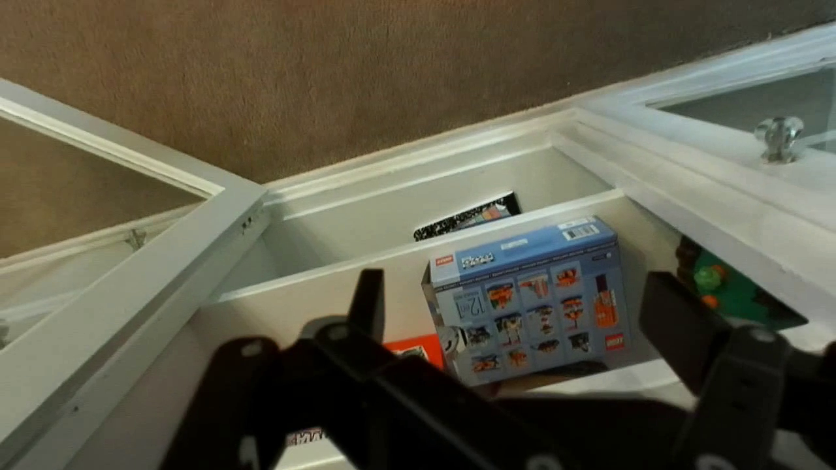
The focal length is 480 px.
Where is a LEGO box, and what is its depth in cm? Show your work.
Pixel: (541, 306)
Edge pixels: (435, 328), (624, 279)
Span in the image = sqrt((624 - 435)^2 + (328 - 279)^2) = 195 px
Physical span ≈ 20.0 cm
Depth = focal length * physical span / span in the image = 480 * 20.0 / 195 = 49.2 cm
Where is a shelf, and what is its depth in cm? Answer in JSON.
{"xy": [280, 303], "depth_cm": 56.4}
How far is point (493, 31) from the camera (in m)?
0.828
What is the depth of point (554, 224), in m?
0.529
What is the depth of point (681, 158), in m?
0.471
